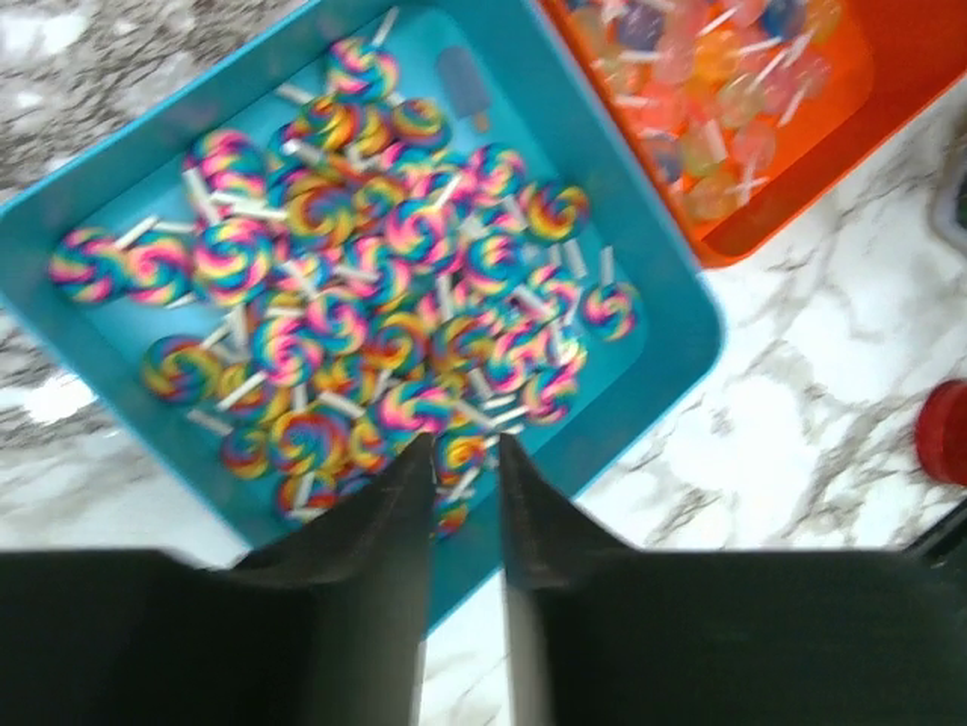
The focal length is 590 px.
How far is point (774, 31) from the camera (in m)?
0.28
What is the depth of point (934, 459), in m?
0.34
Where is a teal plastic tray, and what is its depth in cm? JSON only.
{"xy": [499, 91], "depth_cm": 24.5}
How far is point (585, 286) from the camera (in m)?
0.27
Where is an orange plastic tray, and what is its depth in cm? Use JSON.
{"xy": [846, 136], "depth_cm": 27.7}
